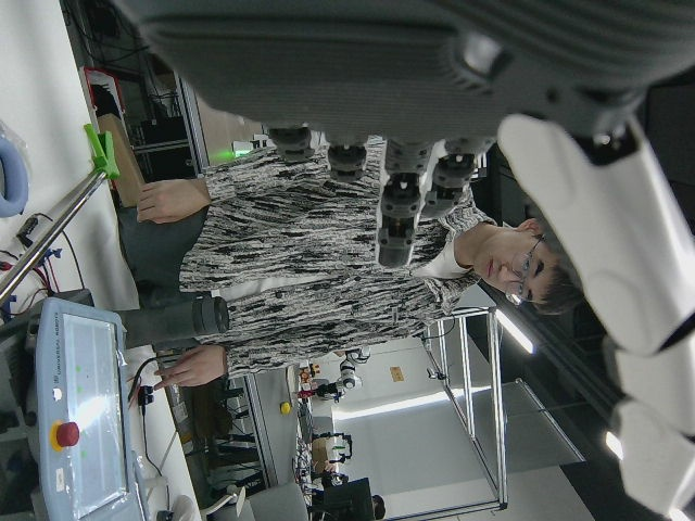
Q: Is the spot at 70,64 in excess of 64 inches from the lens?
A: No
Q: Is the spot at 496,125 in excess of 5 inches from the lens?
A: No
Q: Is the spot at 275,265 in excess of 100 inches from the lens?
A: No
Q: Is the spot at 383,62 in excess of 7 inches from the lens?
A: No
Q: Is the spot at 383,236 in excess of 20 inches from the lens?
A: No
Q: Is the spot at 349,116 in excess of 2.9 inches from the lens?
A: Yes
